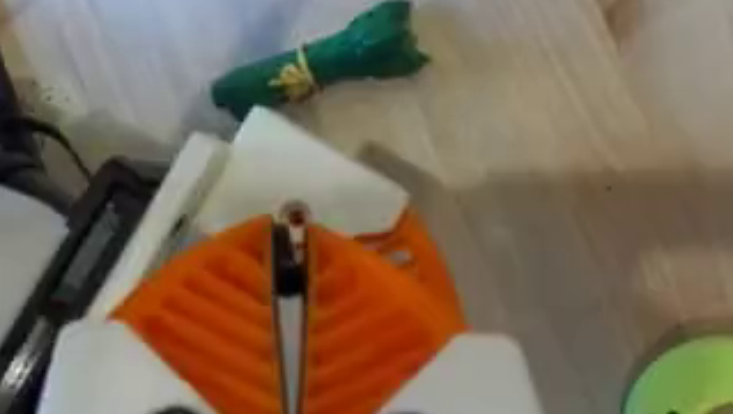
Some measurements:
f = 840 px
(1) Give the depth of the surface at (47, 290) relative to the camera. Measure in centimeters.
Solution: 22.9 centimeters
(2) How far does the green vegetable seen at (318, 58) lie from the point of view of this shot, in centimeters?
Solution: 39.2 centimeters
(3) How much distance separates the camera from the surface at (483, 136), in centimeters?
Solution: 40.3 centimeters
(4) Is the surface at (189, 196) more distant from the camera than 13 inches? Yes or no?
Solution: no
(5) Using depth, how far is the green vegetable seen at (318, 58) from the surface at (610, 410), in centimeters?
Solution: 21.0 centimeters
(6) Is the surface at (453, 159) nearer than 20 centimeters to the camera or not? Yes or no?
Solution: no
